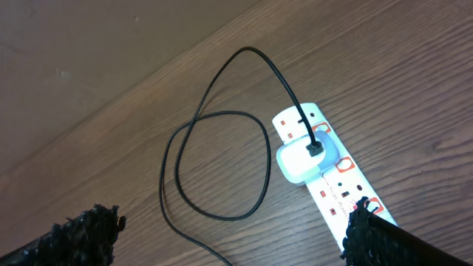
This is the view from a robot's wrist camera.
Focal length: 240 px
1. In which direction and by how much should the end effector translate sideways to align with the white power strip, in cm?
12.2 to the right
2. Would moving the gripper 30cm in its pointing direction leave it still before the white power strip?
No
